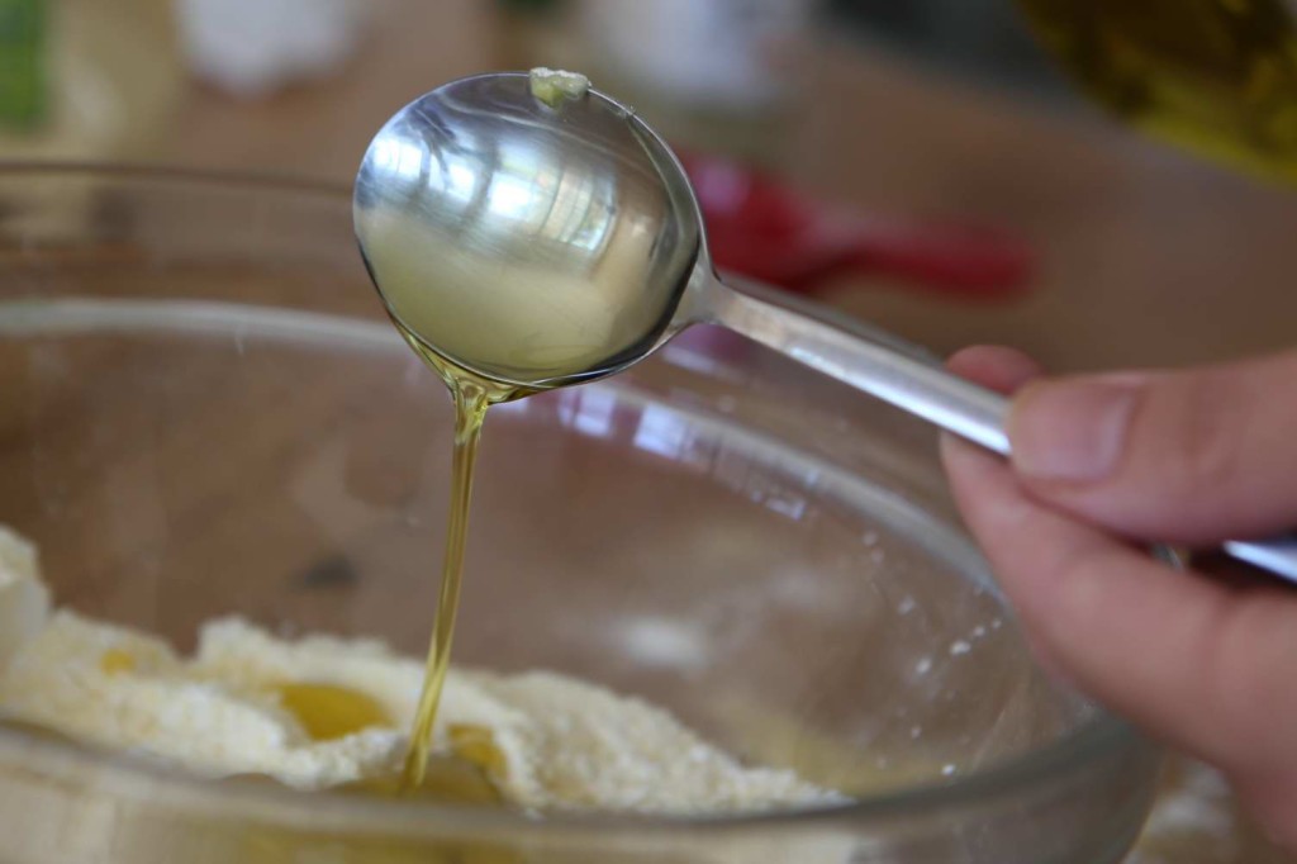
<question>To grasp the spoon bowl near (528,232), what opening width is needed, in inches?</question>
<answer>1.8 in</answer>
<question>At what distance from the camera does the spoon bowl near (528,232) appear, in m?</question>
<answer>0.323 m</answer>
